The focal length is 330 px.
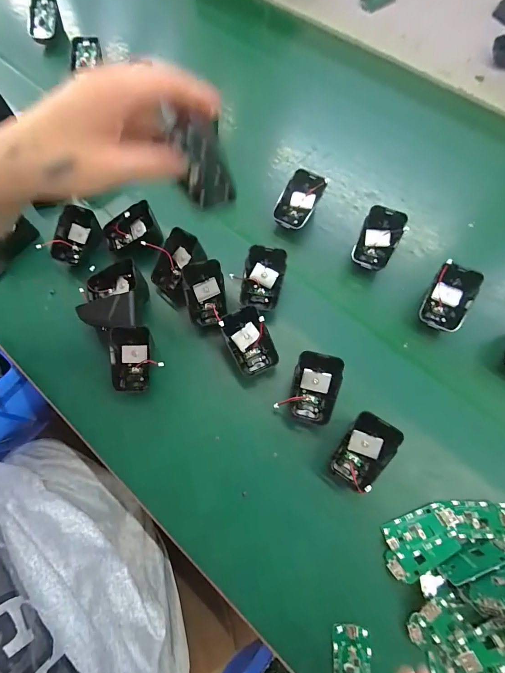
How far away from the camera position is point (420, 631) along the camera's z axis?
0.263m

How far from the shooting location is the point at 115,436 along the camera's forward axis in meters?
0.330

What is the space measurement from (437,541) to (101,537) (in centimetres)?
33.4

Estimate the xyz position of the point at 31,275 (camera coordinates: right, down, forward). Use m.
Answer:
(-0.277, -0.074, 0.400)

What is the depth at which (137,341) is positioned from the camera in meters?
0.343

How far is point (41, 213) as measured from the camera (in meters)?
0.451

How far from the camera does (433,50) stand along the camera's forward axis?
1.940 feet

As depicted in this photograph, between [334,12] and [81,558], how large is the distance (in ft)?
2.939

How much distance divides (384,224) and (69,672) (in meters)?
0.499

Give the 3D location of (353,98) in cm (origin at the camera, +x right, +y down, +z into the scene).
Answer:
(16.9, -39.8, 61.3)

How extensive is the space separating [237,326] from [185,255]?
117mm

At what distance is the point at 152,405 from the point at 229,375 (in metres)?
0.091

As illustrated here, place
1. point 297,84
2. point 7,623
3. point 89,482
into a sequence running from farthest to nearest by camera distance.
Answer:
1. point 297,84
2. point 89,482
3. point 7,623

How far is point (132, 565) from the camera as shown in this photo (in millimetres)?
344

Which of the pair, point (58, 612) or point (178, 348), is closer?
point (58, 612)

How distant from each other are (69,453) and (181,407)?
0.203 metres

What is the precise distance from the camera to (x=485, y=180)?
52.5 centimetres

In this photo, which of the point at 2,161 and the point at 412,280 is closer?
the point at 2,161

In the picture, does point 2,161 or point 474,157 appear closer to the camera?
point 2,161

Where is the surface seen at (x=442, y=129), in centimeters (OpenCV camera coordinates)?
(29.1, -31.4, 56.2)

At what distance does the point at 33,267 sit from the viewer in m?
0.401

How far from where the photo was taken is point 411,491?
31.4cm

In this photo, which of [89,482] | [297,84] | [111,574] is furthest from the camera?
[297,84]
